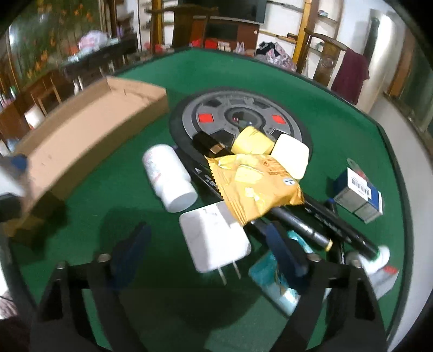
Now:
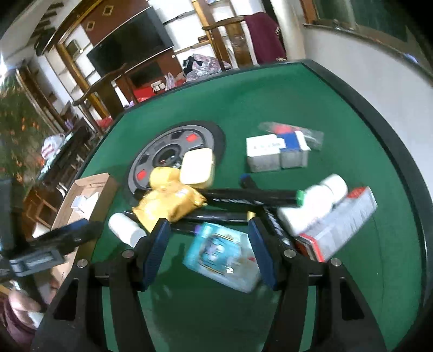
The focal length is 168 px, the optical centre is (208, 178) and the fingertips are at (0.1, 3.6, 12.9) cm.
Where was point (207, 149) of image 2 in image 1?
[304, 147]
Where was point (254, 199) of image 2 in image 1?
[348, 234]
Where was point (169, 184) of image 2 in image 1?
[270, 160]
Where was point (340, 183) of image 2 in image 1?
[387, 257]
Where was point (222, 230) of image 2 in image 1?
[307, 247]
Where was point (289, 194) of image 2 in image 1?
[373, 246]
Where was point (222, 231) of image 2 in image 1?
[307, 248]
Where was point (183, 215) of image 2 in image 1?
[274, 207]
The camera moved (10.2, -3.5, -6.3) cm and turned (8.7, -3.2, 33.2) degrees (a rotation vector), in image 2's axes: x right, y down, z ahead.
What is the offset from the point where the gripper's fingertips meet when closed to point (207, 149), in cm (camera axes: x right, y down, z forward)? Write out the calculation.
In image 1: (304, 147)
Lens distortion: too large to triangulate
Depth: about 25.2 cm
Right of the camera = (x - centre x) * depth / focal length = (207 - 208) * 25.2 / 168 = -0.1 cm
Down from the camera = (y - centre y) * depth / focal length = (149 - 178) * 25.2 / 168 = -4.3 cm
Offset = (right, down, depth) - fingertips = (-0.1, -4.3, 25.2) - (0.1, 3.6, 12.9) = (-0.2, -7.9, 12.3) cm
If I closed now, would that point be between the fingertips? no
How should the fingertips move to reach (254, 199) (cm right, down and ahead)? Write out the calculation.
In image 1: (348, 234)
Lens distortion: too large to triangulate
Depth: about 16.3 cm
Right of the camera: about 4.7 cm
Down from the camera: about 2.0 cm
Offset = (right, down, depth) - fingertips = (4.7, 2.0, 16.3) - (0.1, 3.6, 12.9) = (4.6, -1.6, 3.4) cm
If I closed now, would that point be between the fingertips? no
